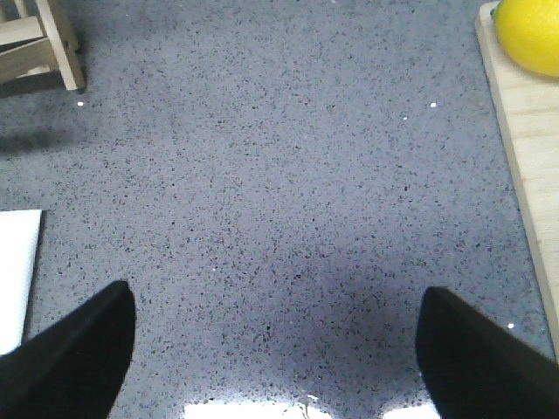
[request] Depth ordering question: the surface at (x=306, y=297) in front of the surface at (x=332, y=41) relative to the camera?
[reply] Yes.
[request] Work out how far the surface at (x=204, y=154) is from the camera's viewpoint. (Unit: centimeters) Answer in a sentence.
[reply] It's about 36.0 cm away.
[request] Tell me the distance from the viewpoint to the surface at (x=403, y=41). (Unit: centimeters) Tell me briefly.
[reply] About 36.5 cm from the camera.
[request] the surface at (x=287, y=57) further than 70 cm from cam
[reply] No.
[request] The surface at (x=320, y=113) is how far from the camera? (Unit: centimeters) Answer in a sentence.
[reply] It's about 35.5 cm away.
